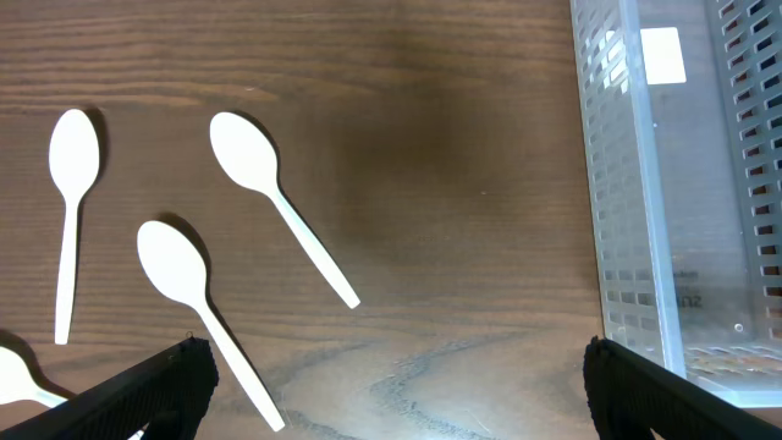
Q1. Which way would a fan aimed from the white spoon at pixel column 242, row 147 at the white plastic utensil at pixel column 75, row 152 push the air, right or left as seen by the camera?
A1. left

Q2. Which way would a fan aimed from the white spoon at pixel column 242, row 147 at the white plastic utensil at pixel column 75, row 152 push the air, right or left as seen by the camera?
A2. left

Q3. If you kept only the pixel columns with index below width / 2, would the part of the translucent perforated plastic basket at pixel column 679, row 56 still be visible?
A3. no

